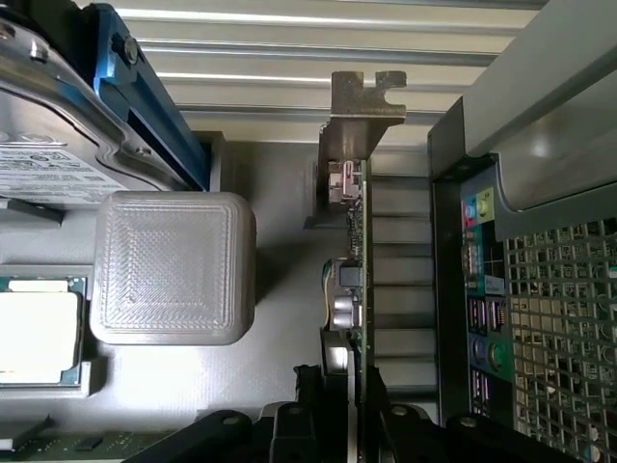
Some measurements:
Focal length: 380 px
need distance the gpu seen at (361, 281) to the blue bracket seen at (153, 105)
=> Best guess: 84 mm.
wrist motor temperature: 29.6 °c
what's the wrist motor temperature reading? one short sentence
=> the wrist motor is at 29.6 °c.
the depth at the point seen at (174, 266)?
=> It's about 68 mm away.
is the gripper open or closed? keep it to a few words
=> closed on a circuit card
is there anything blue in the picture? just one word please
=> yes
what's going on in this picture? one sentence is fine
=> a black gripper is holding a circuit card with a metal bracket on its end, surrounded by computer parts, a clear textured plastic container and a panel with coloured ports.
